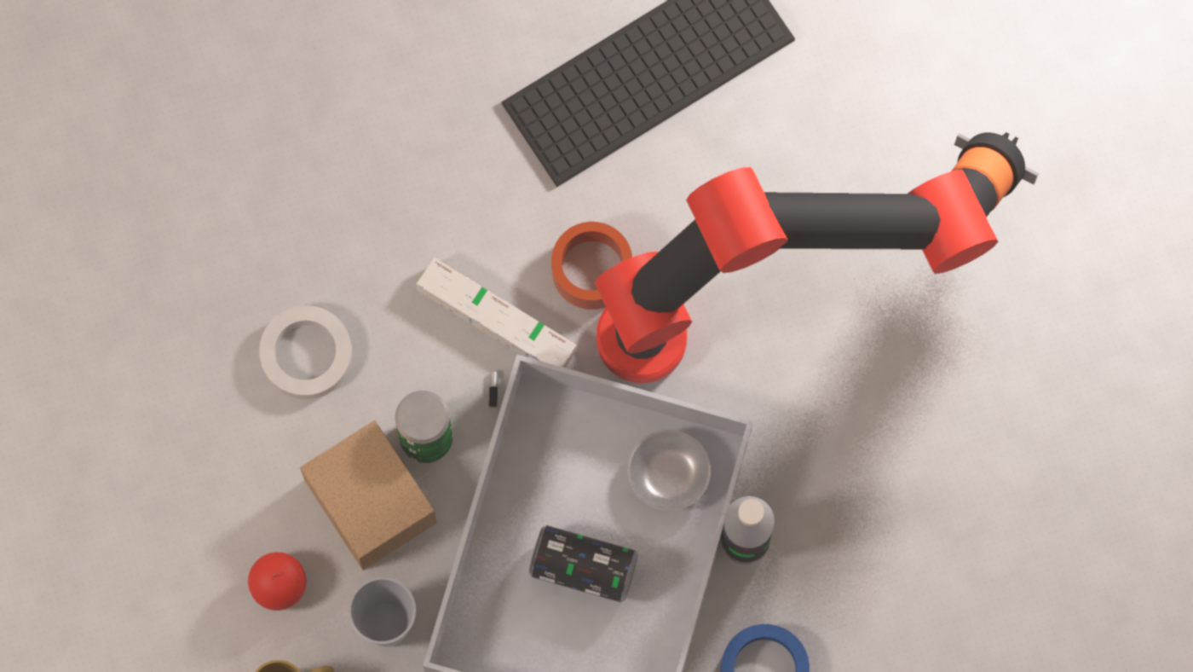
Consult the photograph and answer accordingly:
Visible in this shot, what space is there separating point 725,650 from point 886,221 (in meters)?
0.585

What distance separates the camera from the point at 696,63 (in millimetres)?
4959

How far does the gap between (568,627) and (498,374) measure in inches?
12.97

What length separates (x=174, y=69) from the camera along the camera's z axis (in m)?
4.974

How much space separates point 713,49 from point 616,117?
0.152 meters

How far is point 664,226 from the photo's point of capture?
193.94 inches

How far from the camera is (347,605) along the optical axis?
15.786 ft

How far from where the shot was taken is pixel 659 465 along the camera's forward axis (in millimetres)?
4846

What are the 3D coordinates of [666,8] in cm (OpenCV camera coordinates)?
(8.9, -41.4, 497.6)

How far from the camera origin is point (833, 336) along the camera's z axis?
489.3 centimetres

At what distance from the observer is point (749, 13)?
4.975 m

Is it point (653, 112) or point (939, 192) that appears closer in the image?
point (939, 192)

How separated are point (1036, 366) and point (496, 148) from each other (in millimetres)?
729

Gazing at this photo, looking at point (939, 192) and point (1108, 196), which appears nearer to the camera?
point (939, 192)

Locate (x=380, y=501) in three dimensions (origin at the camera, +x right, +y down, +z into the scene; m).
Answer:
(-0.262, 0.201, 4.762)

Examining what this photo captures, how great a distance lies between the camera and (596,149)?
493.5 centimetres
